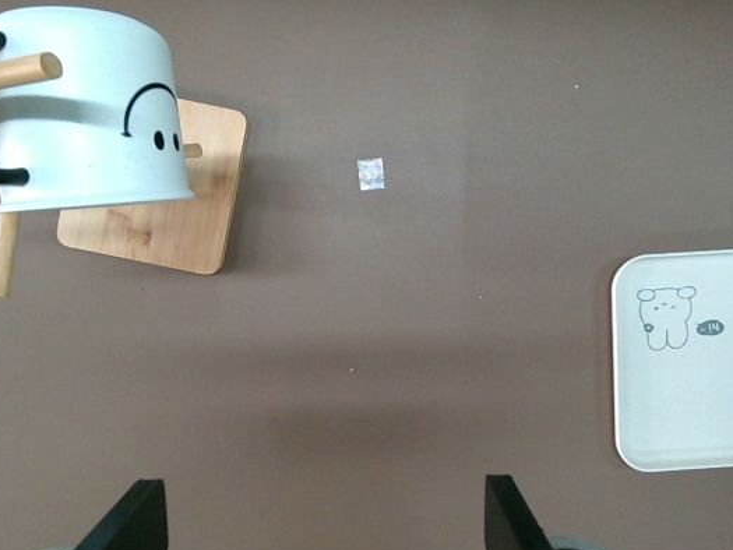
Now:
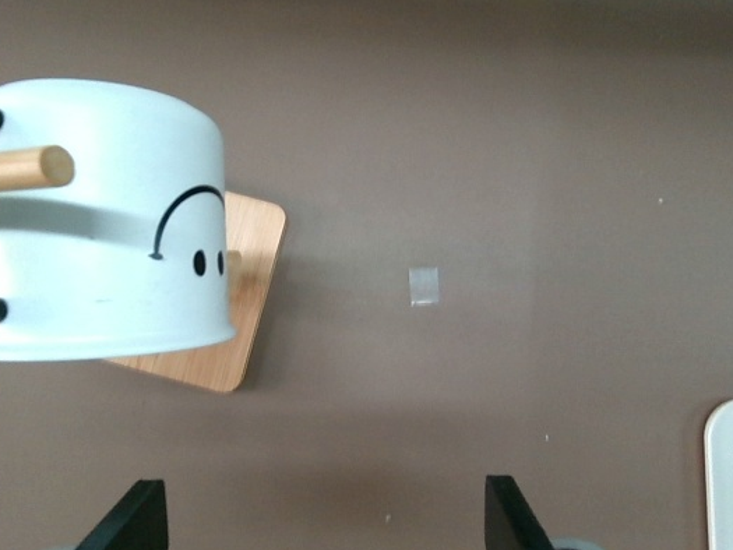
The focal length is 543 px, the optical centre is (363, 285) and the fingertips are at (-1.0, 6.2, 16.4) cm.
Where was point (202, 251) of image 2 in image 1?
[160, 131]
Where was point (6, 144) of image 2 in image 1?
[11, 55]
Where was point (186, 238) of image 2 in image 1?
[147, 121]
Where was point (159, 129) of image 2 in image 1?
[119, 41]
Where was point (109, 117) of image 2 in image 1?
[81, 33]
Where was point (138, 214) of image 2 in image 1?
[110, 104]
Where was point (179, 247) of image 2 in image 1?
[142, 128]
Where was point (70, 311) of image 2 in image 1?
[71, 174]
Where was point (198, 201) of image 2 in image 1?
[153, 94]
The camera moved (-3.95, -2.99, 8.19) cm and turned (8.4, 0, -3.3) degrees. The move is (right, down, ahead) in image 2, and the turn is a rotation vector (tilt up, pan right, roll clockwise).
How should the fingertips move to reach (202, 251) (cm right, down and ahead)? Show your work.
Match in image 1: (160, 131)
Lens distortion: small
Corrected for the turn = (160, 131) rotated by (-8.4, 0, 3.3) degrees = (173, 203)
Shift in y = 203 - 251 = -48 px
Pixels from centre = 203 - 285 = -82 px
Depth = (focal length * move down - pixels from centre * move ahead) / shift = (543 * (-2.99) - (-82) * 8.19) / (-48) = (-1623.57 - (-671.58)) / (-48) = -951.99 / (-48) = 19.8 cm
Right of the camera = (x - centre x) * depth / focal length = (202 - 363) * 19.8 / 543 = -5.9 cm
Down from the camera = (y - centre y) * depth / focal length = (251 - 285) * 19.8 / 543 = -1.2 cm
Offset = (right, down, depth) - fingertips = (-5.9, -1.2, 19.8) - (-1.0, 6.2, 16.4) = (-4.9, -7.4, 3.4) cm
Would closing now pinch that exact spot? no
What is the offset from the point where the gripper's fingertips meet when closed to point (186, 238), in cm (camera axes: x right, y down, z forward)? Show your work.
Match in image 1: (147, 121)
Lens distortion: small
Corrected for the turn = (147, 121) rotated by (-8.4, 0, 3.3) degrees = (162, 193)
Shift in y = 193 - 238 = -45 px
Pixels from centre = 193 - 285 = -92 px
Depth = (focal length * move down - pixels from centre * move ahead) / shift = (543 * (-2.99) - (-92) * 8.19) / (-45) = (-1623.57 - (-753.48)) / (-45) = -870.09 / (-45) = 19.3 cm
Right of the camera = (x - centre x) * depth / focal length = (186 - 363) * 19.3 / 543 = -6.3 cm
Down from the camera = (y - centre y) * depth / focal length = (238 - 285) * 19.3 / 543 = -1.7 cm
Offset = (right, down, depth) - fingertips = (-6.3, -1.7, 19.3) - (-1.0, 6.2, 16.4) = (-5.3, -7.9, 2.9) cm
Would closing now pinch that exact spot? no
